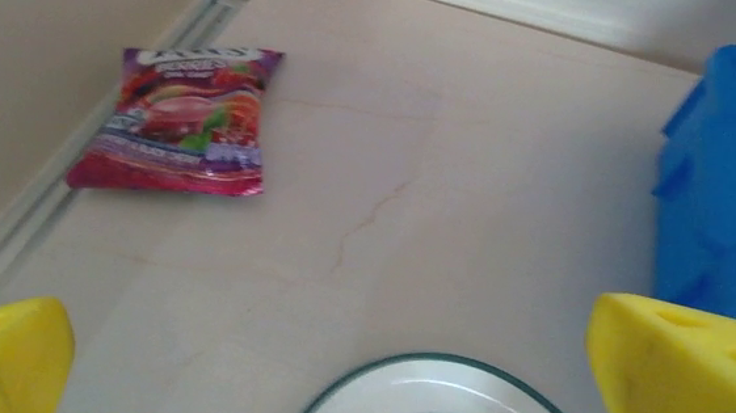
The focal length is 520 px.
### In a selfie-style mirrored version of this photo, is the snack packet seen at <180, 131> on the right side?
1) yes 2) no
1

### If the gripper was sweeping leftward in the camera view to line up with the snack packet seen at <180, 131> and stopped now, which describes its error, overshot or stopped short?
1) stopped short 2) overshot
1

